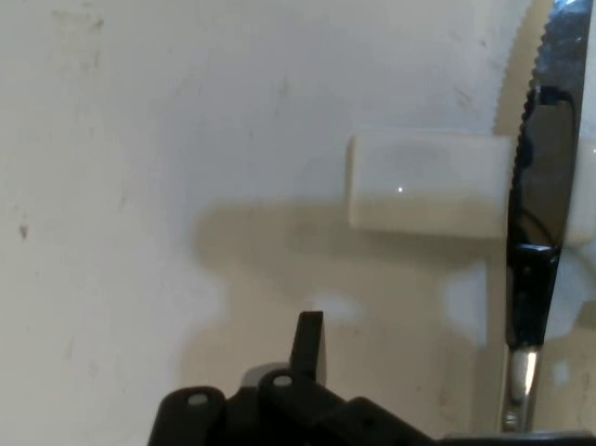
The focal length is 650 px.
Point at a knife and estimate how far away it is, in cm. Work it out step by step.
Location: (540, 202)
Endpoints: (512, 187), (570, 195)
Span in pixels = √((570 - 512)² + (195 - 187)²) = 59 px
Physical span ≈ 1.7 cm
Depth = focal length · physical span / span in pixels = 650 · 1.7 / 59 = 18.7 cm
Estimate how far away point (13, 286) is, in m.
0.240
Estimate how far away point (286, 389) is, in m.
0.124
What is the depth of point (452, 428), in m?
0.220
